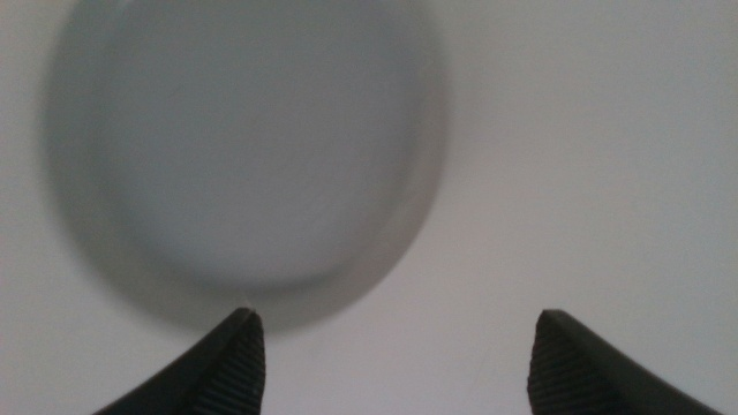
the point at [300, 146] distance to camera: 0.251 m
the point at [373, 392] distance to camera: 0.254 m
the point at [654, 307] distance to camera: 0.242 m
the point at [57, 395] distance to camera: 0.265 m
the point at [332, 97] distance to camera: 0.249 m
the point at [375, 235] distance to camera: 0.251 m
